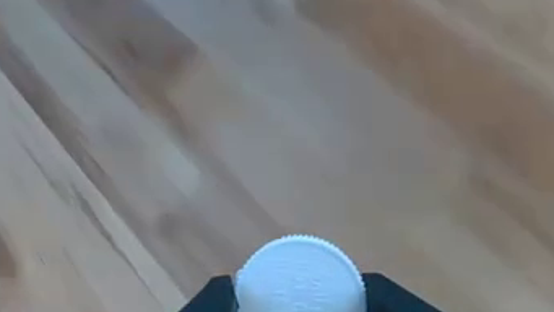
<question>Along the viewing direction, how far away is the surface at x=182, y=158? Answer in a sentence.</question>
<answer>The distance from the camera to the surface at x=182, y=158 is 253 millimeters.</answer>
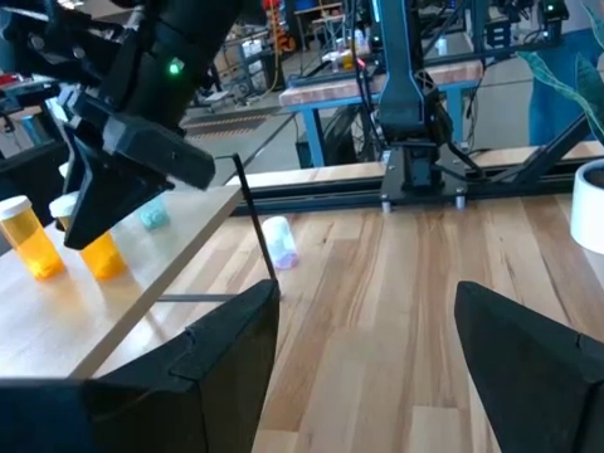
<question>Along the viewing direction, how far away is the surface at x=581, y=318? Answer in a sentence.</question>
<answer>The distance from the camera to the surface at x=581, y=318 is 350 millimeters.</answer>
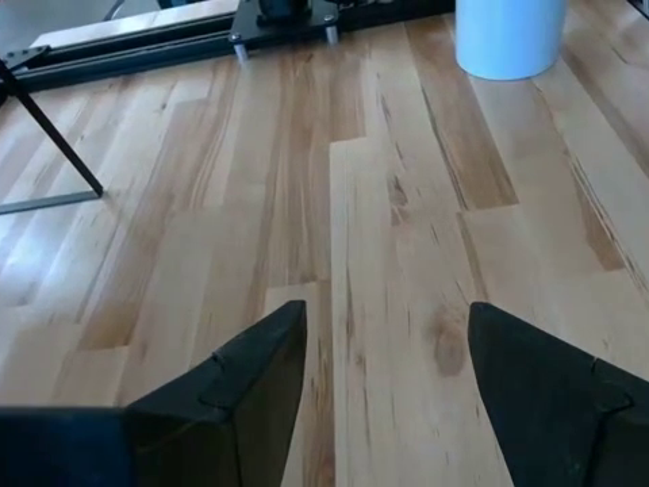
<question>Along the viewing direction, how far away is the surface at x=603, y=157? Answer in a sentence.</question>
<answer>The distance from the camera to the surface at x=603, y=157 is 307 millimeters.</answer>
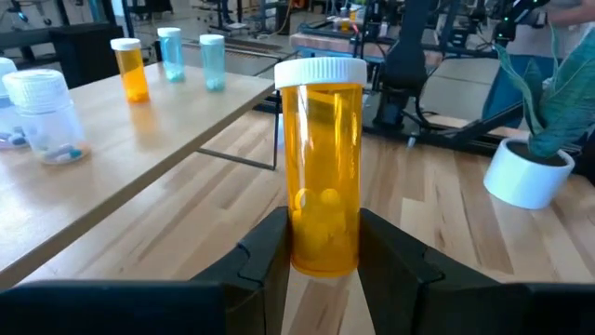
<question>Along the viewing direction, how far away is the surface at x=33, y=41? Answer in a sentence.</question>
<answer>The distance from the camera to the surface at x=33, y=41 is 2965 millimeters.</answer>
